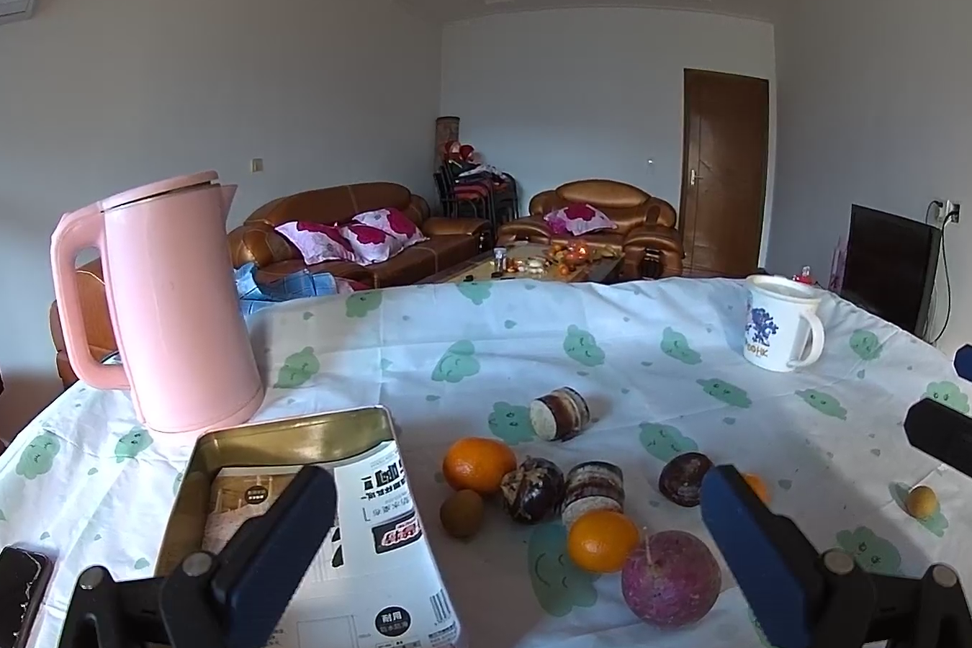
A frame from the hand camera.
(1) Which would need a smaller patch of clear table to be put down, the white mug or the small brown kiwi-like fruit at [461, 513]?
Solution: the small brown kiwi-like fruit
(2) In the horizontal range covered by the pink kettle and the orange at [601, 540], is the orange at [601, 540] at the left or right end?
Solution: right
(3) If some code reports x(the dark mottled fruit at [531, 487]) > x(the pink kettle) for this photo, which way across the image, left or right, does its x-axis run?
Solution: right
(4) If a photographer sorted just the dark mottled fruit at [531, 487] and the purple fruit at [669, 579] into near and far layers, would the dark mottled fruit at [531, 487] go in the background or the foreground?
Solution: the background
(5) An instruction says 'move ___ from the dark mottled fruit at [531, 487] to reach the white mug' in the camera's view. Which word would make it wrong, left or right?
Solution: left
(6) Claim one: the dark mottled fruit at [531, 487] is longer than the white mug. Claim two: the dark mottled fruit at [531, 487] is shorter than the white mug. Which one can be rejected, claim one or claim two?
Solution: claim one
